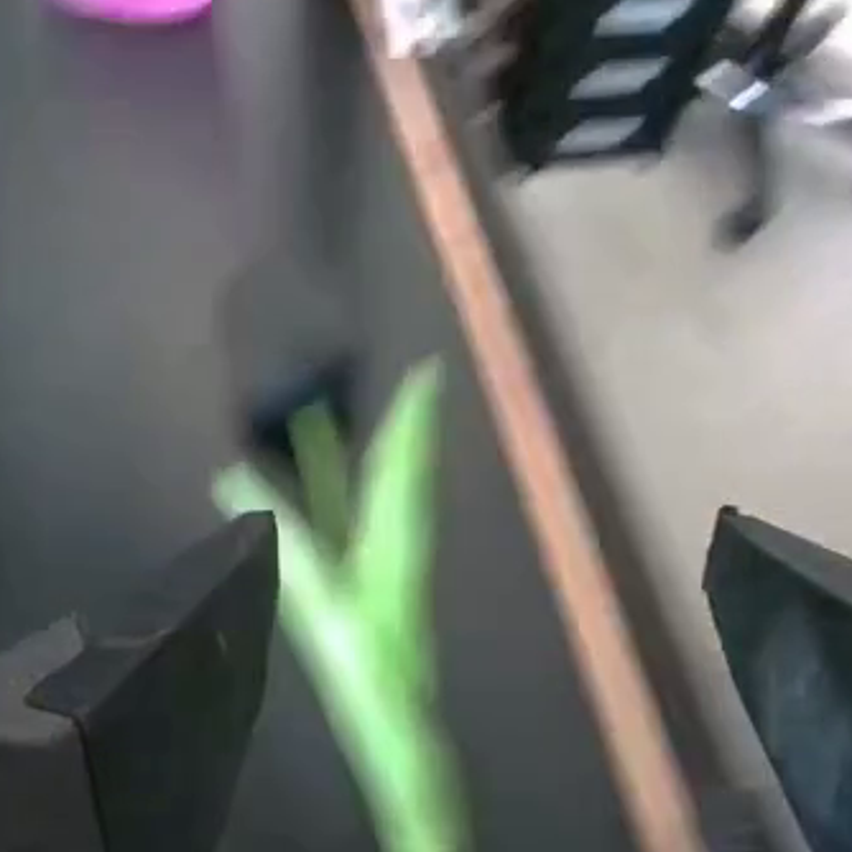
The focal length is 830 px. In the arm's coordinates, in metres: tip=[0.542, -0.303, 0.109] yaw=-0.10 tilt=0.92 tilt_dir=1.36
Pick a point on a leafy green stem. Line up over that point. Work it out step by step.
Leafy green stem: pixel (363, 613)
Going straight down, the gripper lands at: (406, 714)
Offset right in the picture ≈ -0.011 m
Offset up in the picture ≈ 0.024 m
Picture right, in the arm's axes = (cos(yaw), sin(yaw)) = (cos(-0.10), sin(-0.10)) = (0.995, -0.100)
Picture up, in the arm's axes = (-sin(yaw), cos(yaw)) = (0.100, 0.995)
Move = offset right × picture right + offset up × picture up = -0.011 × (0.995, -0.100) + 0.024 × (0.100, 0.995) = (-0.009, 0.025) m
New position = tip + move = (0.542, -0.303) + (-0.009, 0.025) = (0.533, -0.278) m
Length of the move = √((-0.009)² + 0.025²) = 0.027 m
Lined up before moving (within 0.02 m)? 0.027 ≥ 0.02, so no
